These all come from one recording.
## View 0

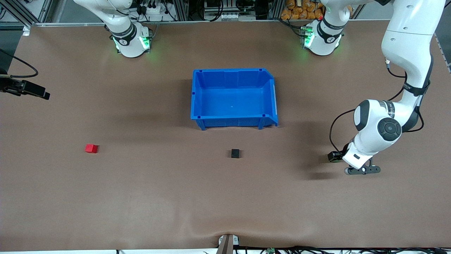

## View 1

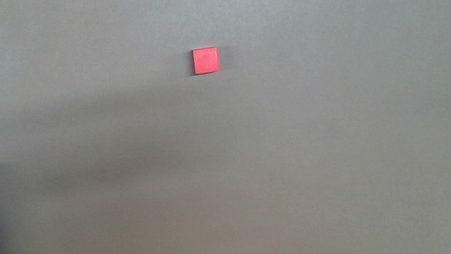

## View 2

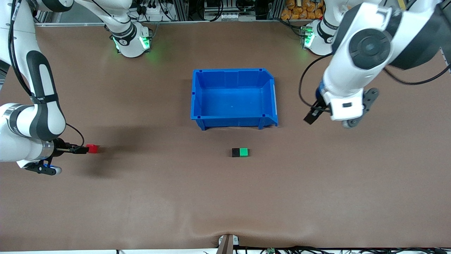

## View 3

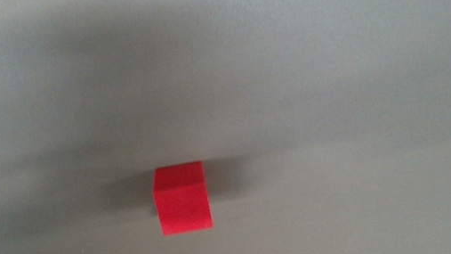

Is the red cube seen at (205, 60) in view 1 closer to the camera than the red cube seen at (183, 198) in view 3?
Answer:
no
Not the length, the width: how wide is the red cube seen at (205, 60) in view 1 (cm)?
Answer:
3.8 centimetres
